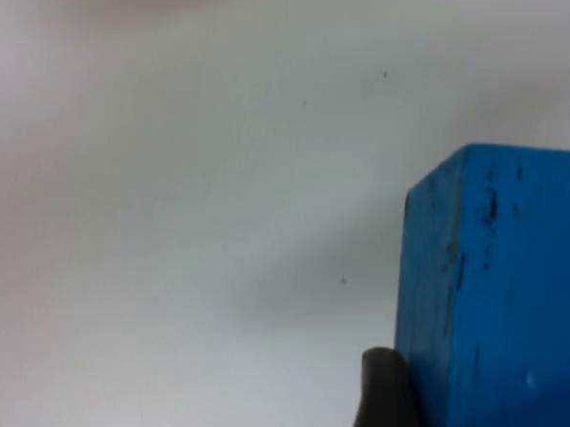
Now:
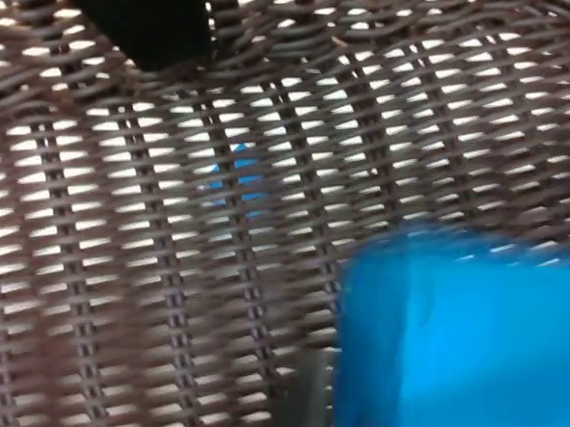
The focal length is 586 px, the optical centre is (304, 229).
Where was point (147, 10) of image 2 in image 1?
moved
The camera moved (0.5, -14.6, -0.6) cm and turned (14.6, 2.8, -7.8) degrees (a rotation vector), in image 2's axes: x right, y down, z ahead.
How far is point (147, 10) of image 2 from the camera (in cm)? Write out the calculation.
Same point in image 1: it moved, so can't triangulate
Depth by eye ~ 15.1 cm
